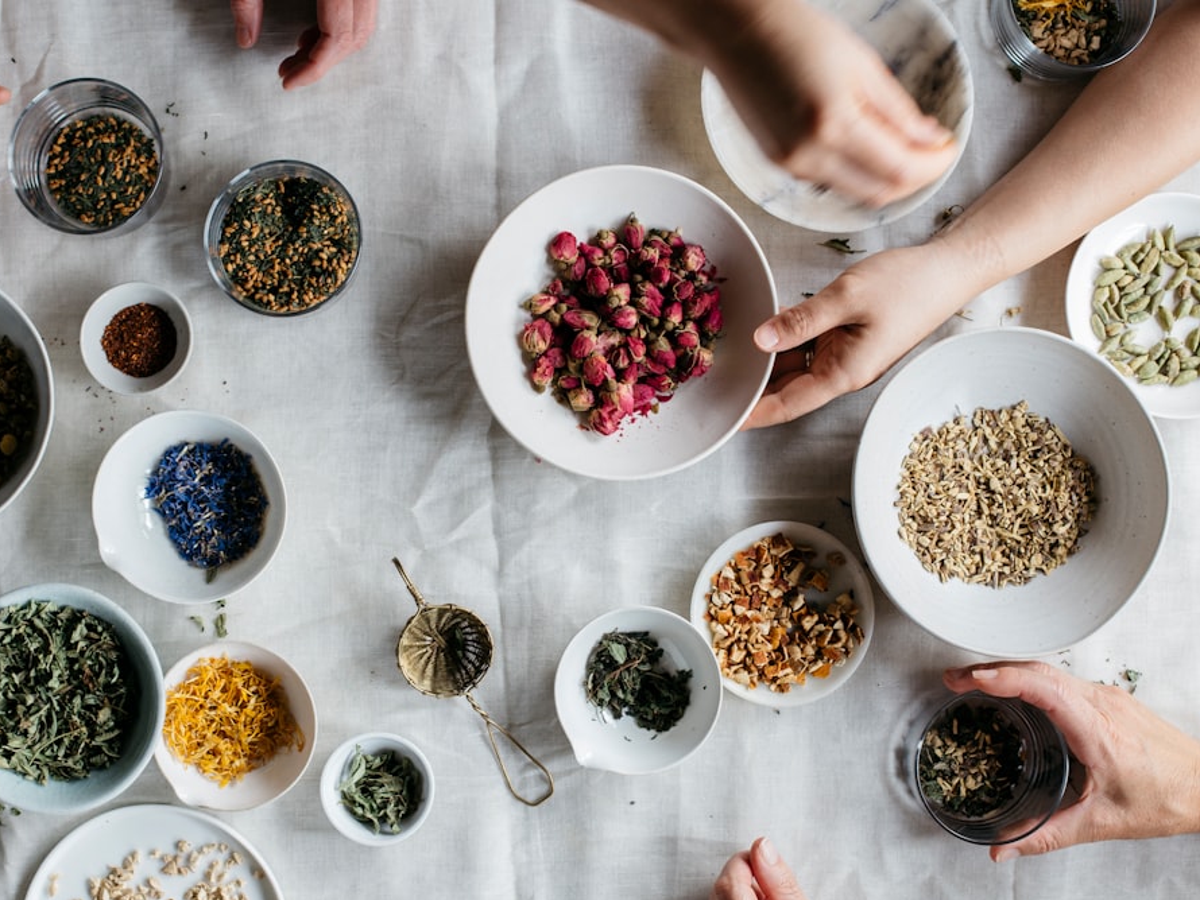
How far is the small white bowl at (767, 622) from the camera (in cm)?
89.0
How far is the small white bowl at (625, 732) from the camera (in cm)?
88.6
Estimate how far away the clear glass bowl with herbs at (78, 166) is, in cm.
88.2
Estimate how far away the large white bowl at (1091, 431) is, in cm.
88.1
